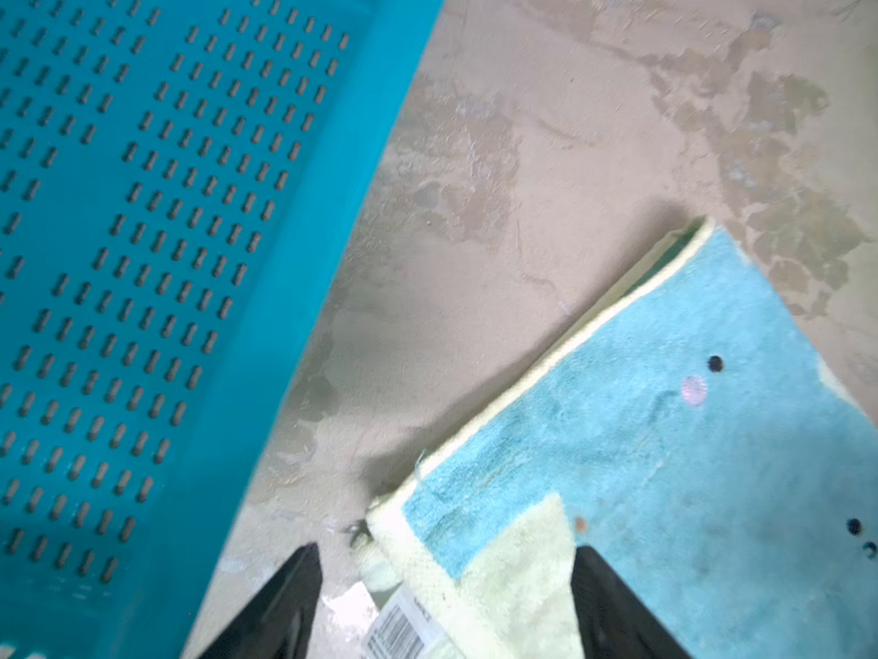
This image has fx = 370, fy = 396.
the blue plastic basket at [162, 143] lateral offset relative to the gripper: left 127mm
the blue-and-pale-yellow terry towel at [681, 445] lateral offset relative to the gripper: right 126mm
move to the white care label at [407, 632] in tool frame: left 17mm, then down 105mm, then forward 28mm
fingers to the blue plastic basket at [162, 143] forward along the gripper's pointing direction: 123mm
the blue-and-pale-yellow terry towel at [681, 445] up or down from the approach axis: down
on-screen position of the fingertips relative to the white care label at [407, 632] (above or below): above
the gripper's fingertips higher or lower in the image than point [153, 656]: higher
